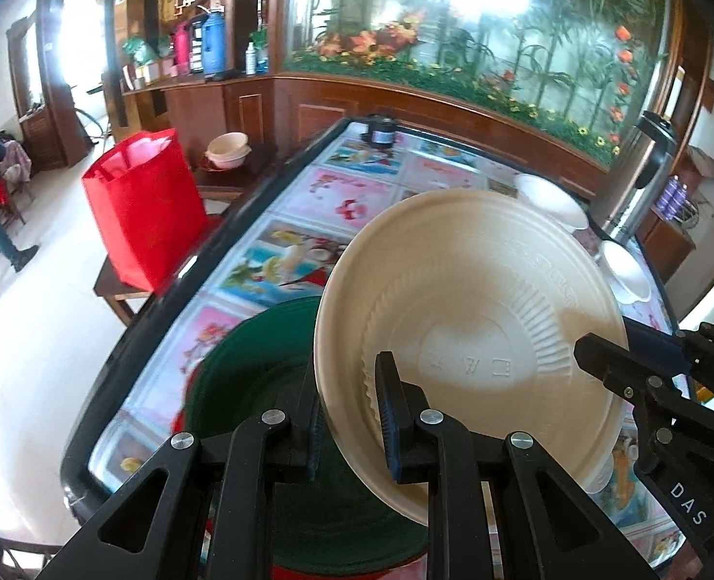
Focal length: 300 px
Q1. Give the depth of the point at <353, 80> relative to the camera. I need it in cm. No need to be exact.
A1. around 106 centimeters

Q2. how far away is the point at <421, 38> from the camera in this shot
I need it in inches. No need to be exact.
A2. around 35 inches

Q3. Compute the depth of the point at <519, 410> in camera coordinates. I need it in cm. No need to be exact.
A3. around 13 centimeters

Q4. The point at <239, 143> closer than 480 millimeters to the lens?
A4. no

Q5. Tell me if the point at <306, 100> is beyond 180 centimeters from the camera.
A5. no

